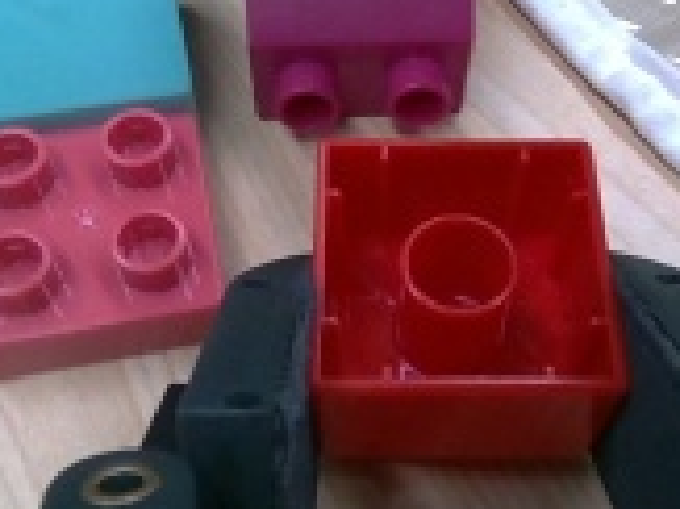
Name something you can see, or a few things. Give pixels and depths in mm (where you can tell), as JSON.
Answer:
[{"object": "pink block", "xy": [85, 239], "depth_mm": 117}, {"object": "red block", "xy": [460, 302]}]

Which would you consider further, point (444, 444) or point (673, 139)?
point (673, 139)

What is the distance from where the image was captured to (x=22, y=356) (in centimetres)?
11.2

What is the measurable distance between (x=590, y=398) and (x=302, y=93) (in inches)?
2.55

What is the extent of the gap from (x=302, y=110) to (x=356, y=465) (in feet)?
0.172

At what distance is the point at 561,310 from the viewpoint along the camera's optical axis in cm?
9.3

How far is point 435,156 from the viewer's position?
0.093 m

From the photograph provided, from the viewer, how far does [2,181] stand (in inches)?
4.54

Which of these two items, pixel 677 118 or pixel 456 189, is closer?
pixel 456 189

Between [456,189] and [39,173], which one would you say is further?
[39,173]

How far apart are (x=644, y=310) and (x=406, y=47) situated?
6.1cm

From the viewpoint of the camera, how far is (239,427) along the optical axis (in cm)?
6.6

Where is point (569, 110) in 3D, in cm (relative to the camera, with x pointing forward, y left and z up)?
(14.0, -3.6, 2.2)

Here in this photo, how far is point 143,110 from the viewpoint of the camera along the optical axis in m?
0.121

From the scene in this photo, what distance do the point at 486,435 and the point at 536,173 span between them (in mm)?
28

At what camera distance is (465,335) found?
8.6 centimetres

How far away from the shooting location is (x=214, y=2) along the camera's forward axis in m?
0.152

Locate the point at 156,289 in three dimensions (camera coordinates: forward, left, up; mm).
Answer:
(112, 22, -4)
